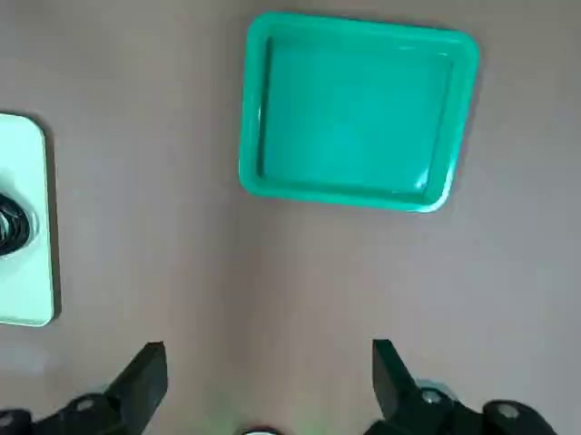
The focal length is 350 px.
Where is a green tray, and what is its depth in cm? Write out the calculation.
Location: (356, 106)
Edges: (243, 101), (464, 124)
Size in the image = sqrt((464 - 243)**2 + (124 - 101)**2) = 222 px
True size ~ 33.4 cm
Depth = focal length * true size / size in the image = 350 * 33.4 / 222 = 52.7 cm
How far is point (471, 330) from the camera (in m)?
0.635
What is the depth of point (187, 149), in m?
0.567
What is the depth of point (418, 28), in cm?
49.0
